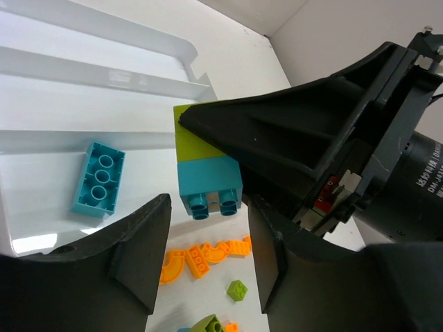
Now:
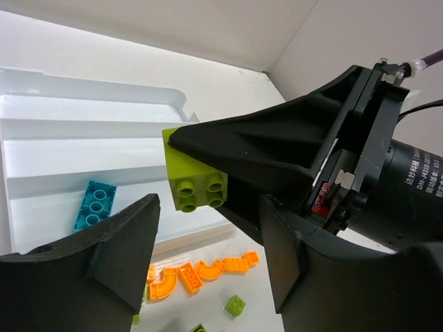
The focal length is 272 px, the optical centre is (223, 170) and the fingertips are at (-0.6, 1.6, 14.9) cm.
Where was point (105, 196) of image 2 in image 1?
[111, 163]
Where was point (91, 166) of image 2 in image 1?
[94, 123]
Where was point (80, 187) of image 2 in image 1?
[82, 147]
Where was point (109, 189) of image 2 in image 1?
[116, 155]
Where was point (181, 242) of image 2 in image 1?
[189, 222]
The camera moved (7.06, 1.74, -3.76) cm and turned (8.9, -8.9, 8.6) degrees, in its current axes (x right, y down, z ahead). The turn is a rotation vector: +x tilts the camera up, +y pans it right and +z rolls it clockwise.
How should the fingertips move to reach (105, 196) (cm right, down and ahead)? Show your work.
Match in image 1: (111, 163)
Lens distortion: small
Without the rotation = (111, 163) rotated by (-8.9, 8.9, -8.6) degrees = (160, 218)
Disparity in x = 160 - 105 = 55 px
Pixels from centre = 160 - 223 = -63 px
Depth = (focal length * move right - pixels from centre * move ahead) / disparity = (272 * 7.06 - (-63) * (-3.76)) / 55 = (1920.32 - 236.88) / 55 = 1683.44 / 55 = 30.6 cm
Right of the camera ~ -13.4 cm
Down from the camera ~ 3.0 cm
From the fingertips = (right, down, depth) - fingertips = (-13.4, 3.0, 30.6) - (-0.6, 1.6, 14.9) = (-12.8, 1.4, 15.7) cm
Between the fingers? no
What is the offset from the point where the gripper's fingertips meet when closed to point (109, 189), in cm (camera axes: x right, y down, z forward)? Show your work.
Match in image 1: (116, 155)
Lens distortion: small
Without the rotation = (116, 155) rotated by (-8.9, 8.9, -8.6) degrees = (164, 209)
Disparity in x = 164 - 109 = 55 px
Pixels from centre = 164 - 223 = -59 px
Depth = (focal length * move right - pixels from centre * move ahead) / disparity = (272 * 7.06 - (-59) * (-3.76)) / 55 = (1920.32 - 221.84) / 55 = 1698.48 / 55 = 30.9 cm
Right of the camera ~ -13.1 cm
Down from the camera ~ 2.2 cm
From the fingertips = (right, down, depth) - fingertips = (-13.1, 2.2, 30.9) - (-0.6, 1.6, 14.9) = (-12.5, 0.6, 16.0) cm
Between the fingers? no
